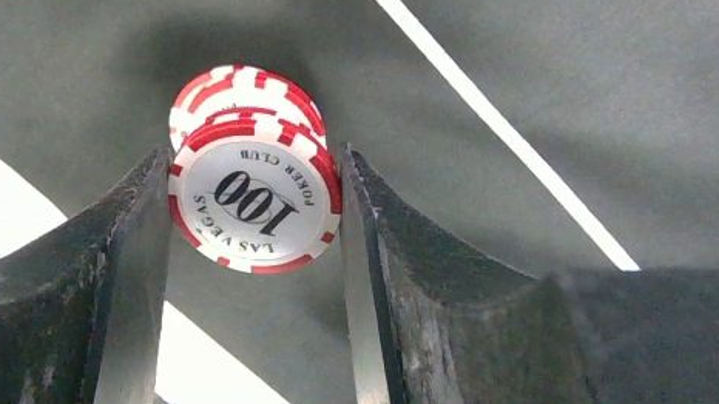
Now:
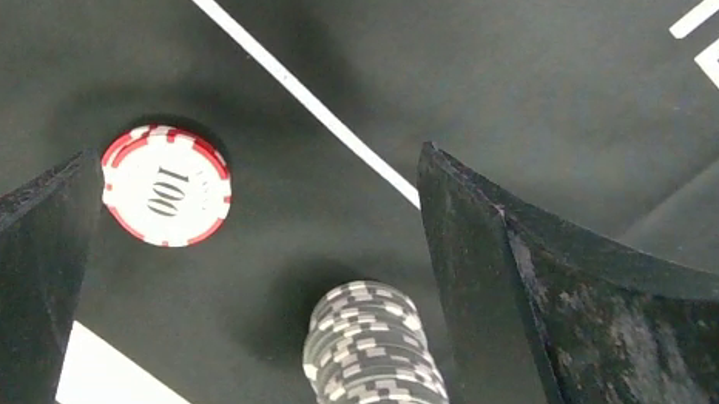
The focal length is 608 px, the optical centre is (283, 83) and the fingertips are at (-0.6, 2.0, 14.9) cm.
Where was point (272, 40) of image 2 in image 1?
out of view
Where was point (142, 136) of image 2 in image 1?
[225, 79]
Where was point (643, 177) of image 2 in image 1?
out of view
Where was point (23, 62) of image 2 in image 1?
out of view
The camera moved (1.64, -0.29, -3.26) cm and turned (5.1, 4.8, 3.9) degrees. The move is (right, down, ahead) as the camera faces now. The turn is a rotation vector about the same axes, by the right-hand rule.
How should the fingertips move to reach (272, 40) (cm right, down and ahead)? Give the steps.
Same point in image 1: out of view, so can't triangulate
Depth ≈ 18.8 cm
Right of the camera = (x − centre x) × depth ÷ focal length = (272 − 283) × 18.8 ÷ 608 = -0.3 cm
Down from the camera = (y − centre y) × depth ÷ focal length = (40 − 83) × 18.8 ÷ 608 = -1.3 cm
Offset = (right, down, depth) − fingertips = (-0.3, -1.3, 18.8) − (-0.6, 2.0, 14.9) = (0.3, -3.3, 3.9) cm
Is that point where the fingertips would close? no
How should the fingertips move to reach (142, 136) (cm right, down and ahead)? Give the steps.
Same point in image 1: (225, 79)
Lens distortion: small
Without the rotation = (225, 79) rotated by (-5.1, -4.8, -3.9) degrees = (174, 139)
Shift in x = 174 − 142 = 32 px
Pixels from centre = 174 − 283 = -109 px
Depth = (focal length × move right − pixels from centre × move ahead) ÷ shift = (608 × 1.64 − (-109) × (-3.26)) ÷ 32 = (997.12 − 355.34) ÷ 32 = 641.78 ÷ 32 = 20.1 cm
Right of the camera = (x − centre x) × depth ÷ focal length = (142 − 283) × 20.1 ÷ 608 = -4.7 cm
Down from the camera = (y − centre y) × depth ÷ focal length = (136 − 83) × 20.1 ÷ 608 = 1.8 cm
Offset = (right, down, depth) − fingertips = (-4.7, 1.8, 20.1) − (-0.6, 2.0, 14.9) = (-4.1, -0.2, 5.2) cm
Is that point where the fingertips would close? no
